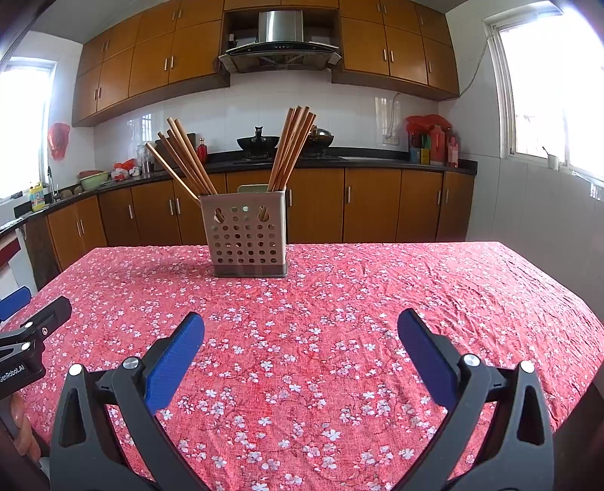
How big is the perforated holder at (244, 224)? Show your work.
Actual size ≈ 15.7 cm
Edge pixels: (242, 186), (245, 276)
Size in the image = √((245 − 242)² + (276 − 186)²) = 90 px
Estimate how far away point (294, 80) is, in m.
1.667
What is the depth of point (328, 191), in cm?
149.8
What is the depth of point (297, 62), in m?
1.462
